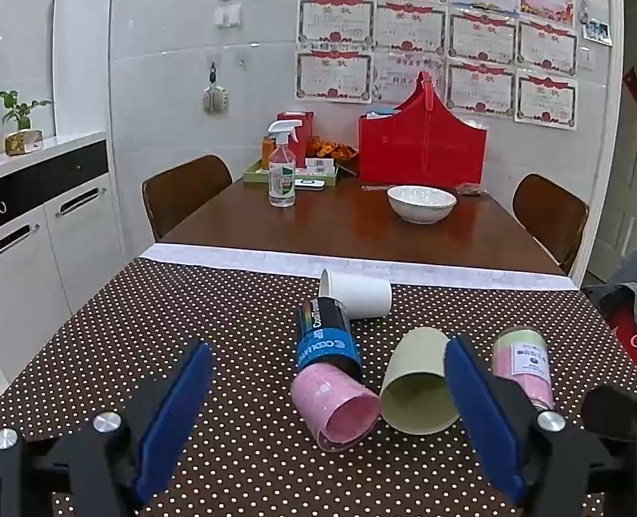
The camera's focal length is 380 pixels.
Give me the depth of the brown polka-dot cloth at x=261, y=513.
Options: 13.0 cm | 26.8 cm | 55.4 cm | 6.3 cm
26.8 cm
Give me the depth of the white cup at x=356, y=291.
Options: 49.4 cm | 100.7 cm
49.4 cm
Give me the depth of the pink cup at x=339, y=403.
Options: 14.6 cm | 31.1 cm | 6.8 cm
31.1 cm
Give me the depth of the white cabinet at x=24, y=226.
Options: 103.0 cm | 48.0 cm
103.0 cm
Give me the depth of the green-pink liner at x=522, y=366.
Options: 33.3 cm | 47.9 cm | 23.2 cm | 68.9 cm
33.3 cm
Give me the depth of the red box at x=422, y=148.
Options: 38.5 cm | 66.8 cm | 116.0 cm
116.0 cm
